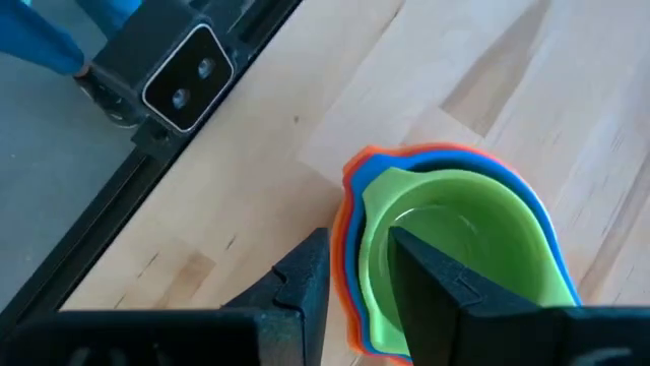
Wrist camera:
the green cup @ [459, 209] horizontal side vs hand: Right
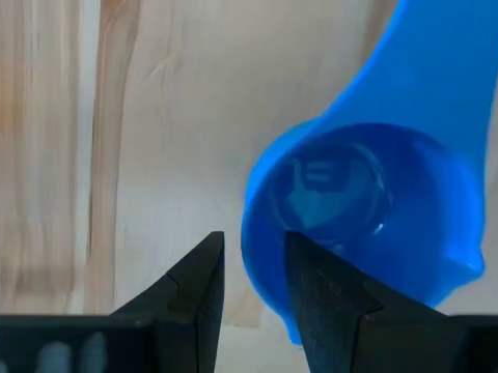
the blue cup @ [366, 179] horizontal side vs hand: Right
